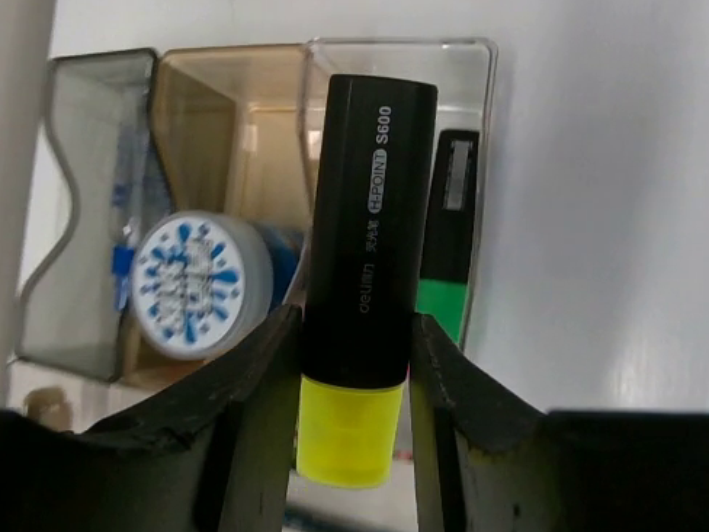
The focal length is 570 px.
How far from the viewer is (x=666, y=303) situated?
242 millimetres

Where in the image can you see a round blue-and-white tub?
(189,282)

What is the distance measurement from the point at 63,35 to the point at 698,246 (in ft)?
1.335

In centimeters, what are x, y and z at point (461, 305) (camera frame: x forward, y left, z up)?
(25.9, -4.9, -1.8)

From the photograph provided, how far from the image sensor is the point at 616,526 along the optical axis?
0.030m

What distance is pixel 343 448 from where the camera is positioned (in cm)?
13.6

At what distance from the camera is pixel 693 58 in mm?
241

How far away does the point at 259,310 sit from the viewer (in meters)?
0.248

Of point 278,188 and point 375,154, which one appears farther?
point 278,188

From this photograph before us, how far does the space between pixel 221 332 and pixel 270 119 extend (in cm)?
13.5

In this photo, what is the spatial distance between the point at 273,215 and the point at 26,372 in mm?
213

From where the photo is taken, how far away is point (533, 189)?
0.871 feet

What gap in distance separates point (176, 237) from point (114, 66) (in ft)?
0.341

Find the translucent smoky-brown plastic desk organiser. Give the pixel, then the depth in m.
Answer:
(233, 96), 0.317 m

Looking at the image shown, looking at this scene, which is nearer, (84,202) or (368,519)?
(368,519)

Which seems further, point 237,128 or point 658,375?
point 237,128

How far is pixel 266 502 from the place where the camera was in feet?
0.354

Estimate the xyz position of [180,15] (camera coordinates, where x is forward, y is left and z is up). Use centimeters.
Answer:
(35.4, 10.7, 15.5)

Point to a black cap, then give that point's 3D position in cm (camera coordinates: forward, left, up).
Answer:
(448,256), at (26.1, -4.3, 0.4)

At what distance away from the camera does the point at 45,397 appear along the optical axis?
0.327 meters
